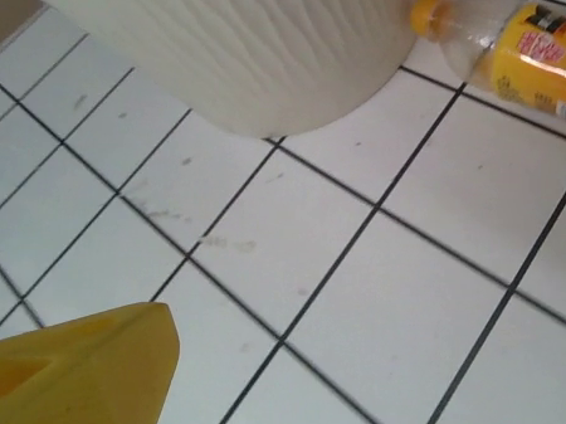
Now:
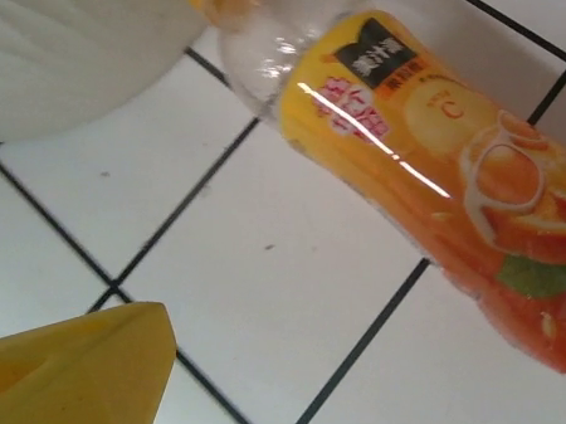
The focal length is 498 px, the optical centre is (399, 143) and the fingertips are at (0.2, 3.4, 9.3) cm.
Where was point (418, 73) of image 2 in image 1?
out of view
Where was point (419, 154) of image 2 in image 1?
out of view
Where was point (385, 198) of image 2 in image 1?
out of view
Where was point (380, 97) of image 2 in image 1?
[557, 36]
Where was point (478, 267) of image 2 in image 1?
out of view
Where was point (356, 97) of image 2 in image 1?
[543, 39]
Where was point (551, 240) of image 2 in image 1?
out of view
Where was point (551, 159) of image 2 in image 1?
out of view
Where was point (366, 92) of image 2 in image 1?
[548, 35]
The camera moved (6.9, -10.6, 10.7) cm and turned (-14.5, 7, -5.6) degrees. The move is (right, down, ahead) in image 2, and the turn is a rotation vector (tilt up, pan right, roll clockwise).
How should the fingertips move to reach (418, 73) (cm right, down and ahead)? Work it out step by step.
Same point in image 1: out of view, so can't triangulate
Estimated depth ≈ 16.2 cm
Right of the camera = (x - centre x) · depth / focal length = (418 - 399) · 16.2 / 498 = 0.6 cm
Down from the camera = (y - centre y) · depth / focal length = (73 - 143) · 16.2 / 498 = -2.3 cm
Offset = (right, down, depth) - fingertips = (0.6, -2.3, 16.2) - (0.2, 3.4, 9.3) = (0.4, -5.7, 6.9) cm
Between the fingers? no
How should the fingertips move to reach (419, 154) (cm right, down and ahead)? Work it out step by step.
Same point in image 1: out of view, so can't triangulate
Estimated depth ≈ 15.1 cm
Right of the camera = (x - centre x) · depth / focal length = (419 - 399) · 15.1 / 498 = 0.6 cm
Down from the camera = (y - centre y) · depth / focal length = (154 - 143) · 15.1 / 498 = 0.3 cm
Offset = (right, down, depth) - fingertips = (0.6, 0.3, 15.1) - (0.2, 3.4, 9.3) = (0.4, -3.1, 5.8) cm
Between the fingers? no
